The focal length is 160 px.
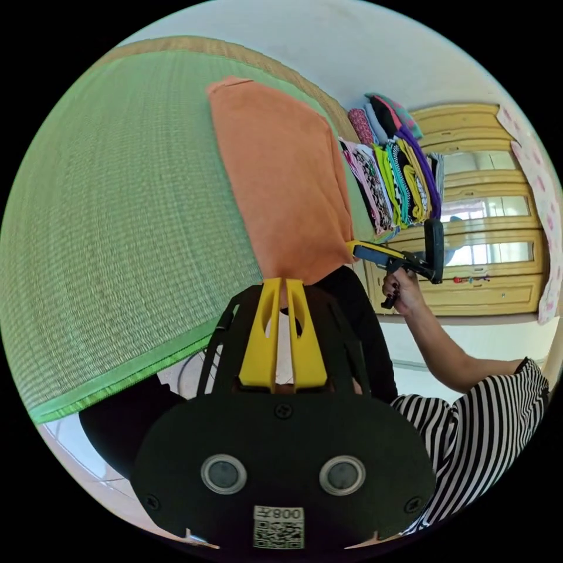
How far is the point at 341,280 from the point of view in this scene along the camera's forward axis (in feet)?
1.504

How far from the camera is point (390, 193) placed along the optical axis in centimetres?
60.2

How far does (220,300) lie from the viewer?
9.23 inches

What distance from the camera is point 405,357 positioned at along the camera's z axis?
169.3 centimetres

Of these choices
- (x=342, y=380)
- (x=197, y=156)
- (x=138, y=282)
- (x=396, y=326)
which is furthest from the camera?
(x=396, y=326)

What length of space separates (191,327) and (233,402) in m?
0.191

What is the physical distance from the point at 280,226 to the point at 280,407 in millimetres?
252

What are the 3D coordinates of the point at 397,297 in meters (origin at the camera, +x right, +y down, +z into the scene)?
(0.236, 0.022, 0.292)

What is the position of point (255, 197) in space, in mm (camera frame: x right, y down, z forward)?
(-44, -142, 240)

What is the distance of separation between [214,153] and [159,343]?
33.9cm

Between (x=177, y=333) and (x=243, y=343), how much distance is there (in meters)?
0.172

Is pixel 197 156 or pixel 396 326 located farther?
pixel 396 326

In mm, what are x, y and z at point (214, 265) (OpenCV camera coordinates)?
(-104, -31, 235)

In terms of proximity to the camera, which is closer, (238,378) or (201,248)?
(238,378)

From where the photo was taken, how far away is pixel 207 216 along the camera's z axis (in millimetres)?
234

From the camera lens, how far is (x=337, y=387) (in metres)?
0.059

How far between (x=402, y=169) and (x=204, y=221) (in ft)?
2.818

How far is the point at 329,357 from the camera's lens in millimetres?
71

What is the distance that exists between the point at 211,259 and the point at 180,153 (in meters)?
0.205

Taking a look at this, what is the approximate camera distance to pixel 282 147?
243mm

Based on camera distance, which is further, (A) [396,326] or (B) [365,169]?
(A) [396,326]

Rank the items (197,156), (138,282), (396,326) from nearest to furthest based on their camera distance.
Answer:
(138,282)
(197,156)
(396,326)

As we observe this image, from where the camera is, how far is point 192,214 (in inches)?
8.54
